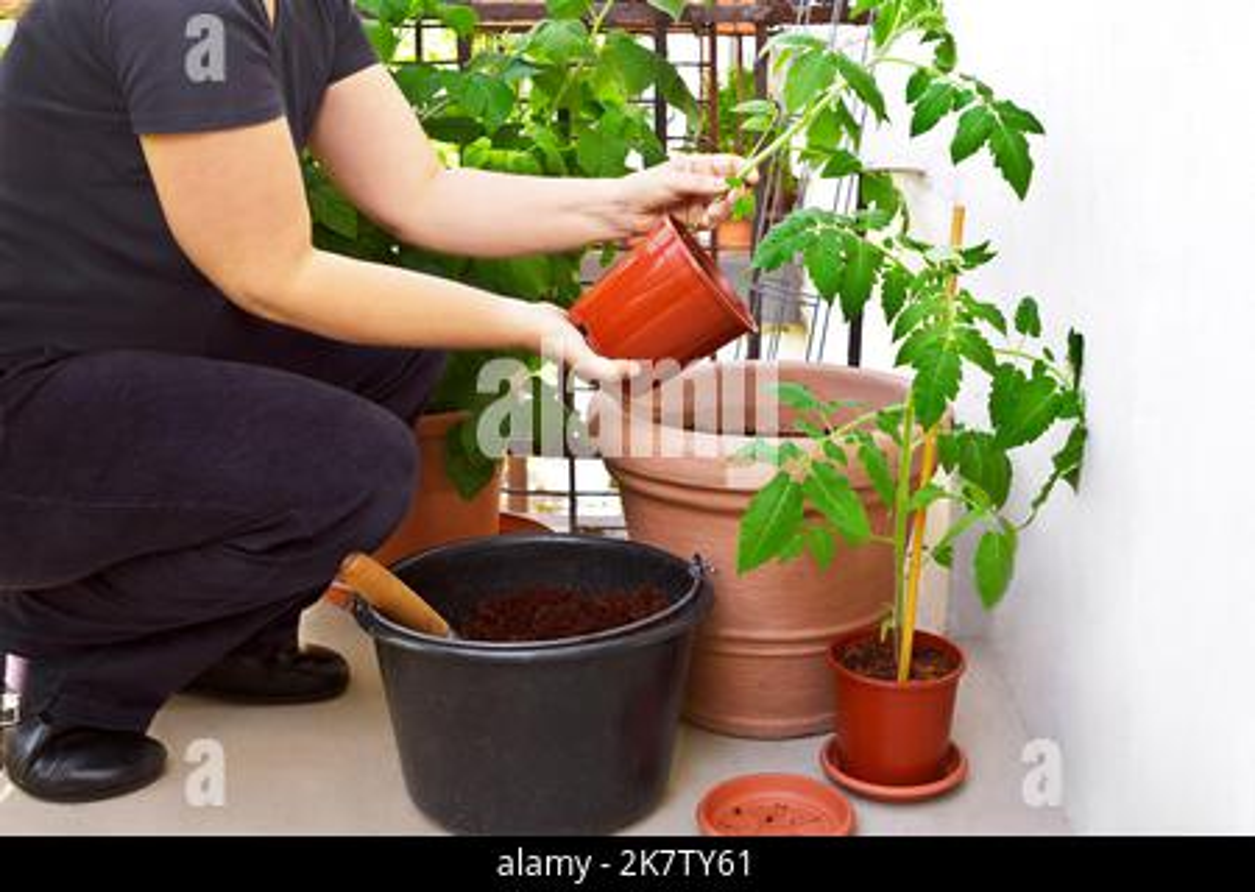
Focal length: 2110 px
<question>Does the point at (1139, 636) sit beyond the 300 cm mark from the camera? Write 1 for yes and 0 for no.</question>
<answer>0</answer>
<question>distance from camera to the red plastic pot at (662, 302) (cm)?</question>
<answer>192.9 cm.</answer>
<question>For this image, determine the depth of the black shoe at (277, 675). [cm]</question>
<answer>223.2 cm.</answer>
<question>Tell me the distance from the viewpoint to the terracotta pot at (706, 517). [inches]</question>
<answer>82.7 in.</answer>
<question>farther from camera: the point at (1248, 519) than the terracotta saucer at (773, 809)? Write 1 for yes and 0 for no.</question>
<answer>0</answer>
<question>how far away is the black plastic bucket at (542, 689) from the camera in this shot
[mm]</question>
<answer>1884 mm.</answer>
